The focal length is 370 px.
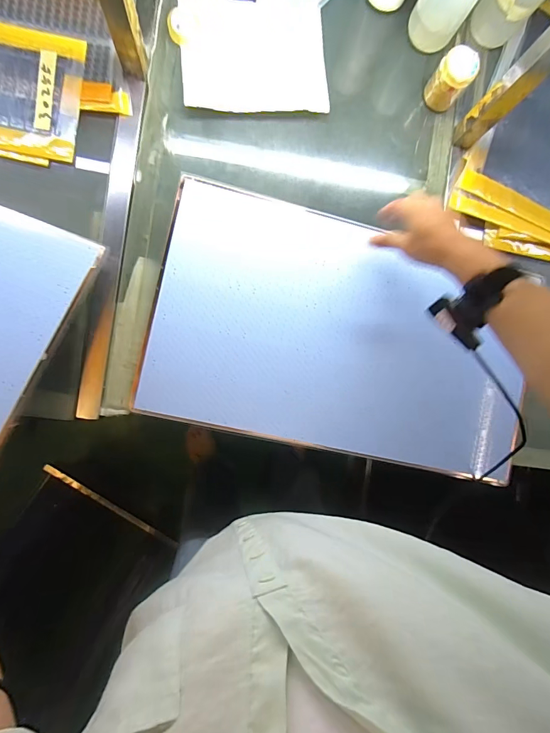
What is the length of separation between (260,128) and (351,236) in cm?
20.7

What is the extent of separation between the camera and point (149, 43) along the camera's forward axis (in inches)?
20.87

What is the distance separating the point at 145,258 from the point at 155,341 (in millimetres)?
120

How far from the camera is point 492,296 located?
37.1 cm

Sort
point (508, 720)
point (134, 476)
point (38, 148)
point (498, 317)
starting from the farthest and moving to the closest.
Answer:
point (134, 476) → point (38, 148) → point (498, 317) → point (508, 720)

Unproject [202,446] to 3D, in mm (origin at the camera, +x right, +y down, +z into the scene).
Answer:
(-243, 269, 1235)

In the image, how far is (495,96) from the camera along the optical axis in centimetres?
49.9

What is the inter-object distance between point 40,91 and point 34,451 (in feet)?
2.791

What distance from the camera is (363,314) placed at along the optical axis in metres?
0.566

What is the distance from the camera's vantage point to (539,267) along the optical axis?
617mm

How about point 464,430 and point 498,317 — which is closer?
point 498,317

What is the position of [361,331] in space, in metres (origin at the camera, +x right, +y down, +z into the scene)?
(0.132, -0.054, 0.565)

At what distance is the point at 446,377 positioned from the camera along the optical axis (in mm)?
531

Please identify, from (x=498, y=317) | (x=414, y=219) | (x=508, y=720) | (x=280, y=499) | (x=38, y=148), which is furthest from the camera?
(x=280, y=499)

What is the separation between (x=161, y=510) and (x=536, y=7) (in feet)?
4.493

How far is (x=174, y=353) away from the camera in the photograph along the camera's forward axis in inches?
20.96

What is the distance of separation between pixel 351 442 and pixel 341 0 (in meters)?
0.673

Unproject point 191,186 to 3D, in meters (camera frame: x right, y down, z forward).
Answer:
(-0.122, -0.262, 0.536)

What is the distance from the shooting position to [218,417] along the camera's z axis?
1.771 ft

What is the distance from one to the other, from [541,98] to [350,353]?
526 mm

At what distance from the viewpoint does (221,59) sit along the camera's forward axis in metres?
0.537

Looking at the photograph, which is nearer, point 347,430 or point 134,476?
point 347,430

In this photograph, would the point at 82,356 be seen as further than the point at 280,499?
No
